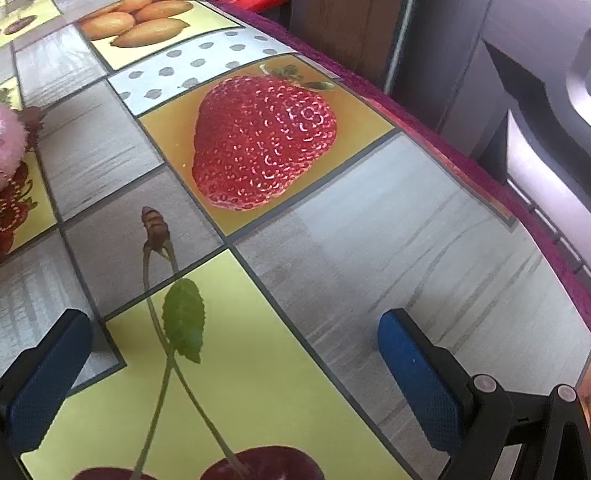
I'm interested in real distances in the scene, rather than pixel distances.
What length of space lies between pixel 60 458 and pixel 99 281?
0.07 m

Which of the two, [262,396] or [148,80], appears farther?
[148,80]

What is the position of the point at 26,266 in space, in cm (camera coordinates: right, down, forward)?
(-10.8, 1.4, 10.8)

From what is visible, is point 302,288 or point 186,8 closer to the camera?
point 302,288

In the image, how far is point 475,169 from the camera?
155mm

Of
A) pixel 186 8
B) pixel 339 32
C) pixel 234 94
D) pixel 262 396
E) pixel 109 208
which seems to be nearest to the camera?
pixel 262 396

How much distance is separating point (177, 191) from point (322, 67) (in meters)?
0.12

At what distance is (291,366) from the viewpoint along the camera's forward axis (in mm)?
107

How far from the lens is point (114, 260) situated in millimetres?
115

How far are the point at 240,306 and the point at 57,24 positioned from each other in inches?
11.40

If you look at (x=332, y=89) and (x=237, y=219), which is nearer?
(x=237, y=219)

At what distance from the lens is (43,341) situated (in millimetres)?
74

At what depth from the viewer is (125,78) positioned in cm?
16.1

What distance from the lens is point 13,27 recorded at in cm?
20.1

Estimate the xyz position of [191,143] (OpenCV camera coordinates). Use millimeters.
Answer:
(-46, -43, 143)

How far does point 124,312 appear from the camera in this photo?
10.7 cm

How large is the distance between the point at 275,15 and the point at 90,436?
0.61m

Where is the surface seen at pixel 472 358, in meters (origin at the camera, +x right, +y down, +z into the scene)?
(0.070, 0.046, 0.114)

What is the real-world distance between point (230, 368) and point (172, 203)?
0.07 meters

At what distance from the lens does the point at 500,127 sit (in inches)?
14.27

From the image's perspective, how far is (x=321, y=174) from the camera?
142 millimetres

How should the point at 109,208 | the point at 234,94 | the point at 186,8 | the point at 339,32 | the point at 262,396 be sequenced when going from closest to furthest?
the point at 262,396
the point at 109,208
the point at 234,94
the point at 186,8
the point at 339,32

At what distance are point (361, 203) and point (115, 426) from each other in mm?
123
